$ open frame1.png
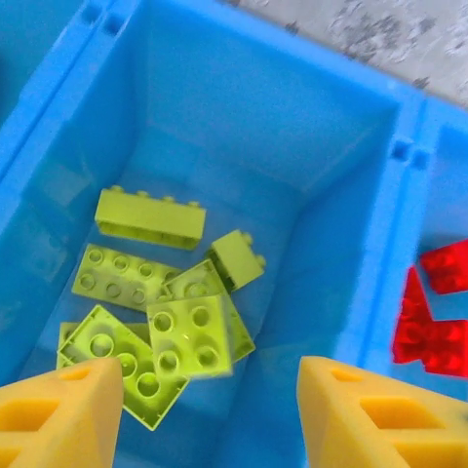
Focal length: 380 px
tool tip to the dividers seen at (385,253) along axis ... 7 centimeters
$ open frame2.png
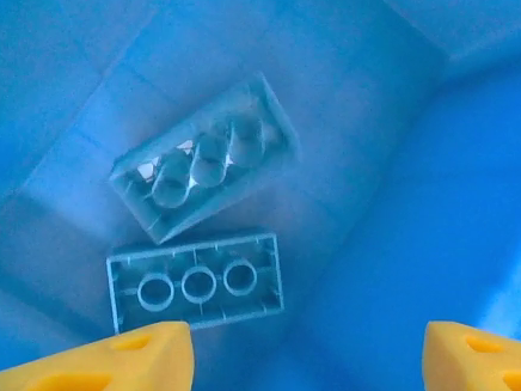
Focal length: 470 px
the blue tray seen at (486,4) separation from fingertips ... 16 centimeters
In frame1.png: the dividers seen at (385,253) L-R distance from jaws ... right by 7 centimeters
